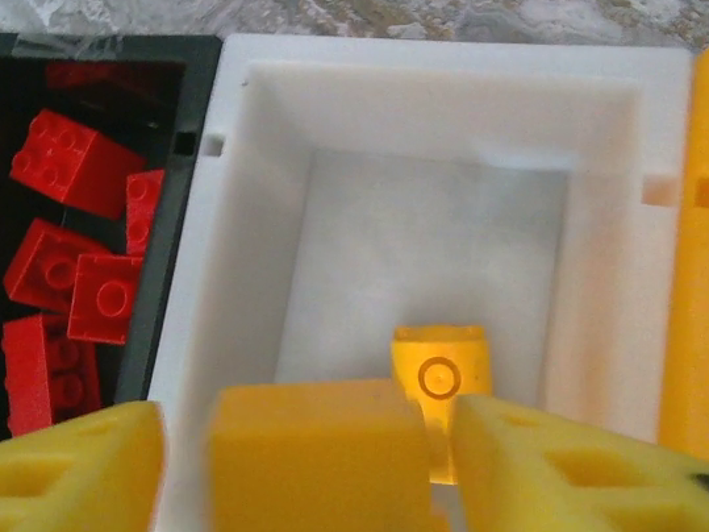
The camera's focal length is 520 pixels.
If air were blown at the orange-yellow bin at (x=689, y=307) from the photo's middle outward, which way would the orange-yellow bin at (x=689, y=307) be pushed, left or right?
right
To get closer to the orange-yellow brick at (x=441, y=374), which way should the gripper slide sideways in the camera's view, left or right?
right
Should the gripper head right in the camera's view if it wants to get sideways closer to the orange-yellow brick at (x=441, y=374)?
yes
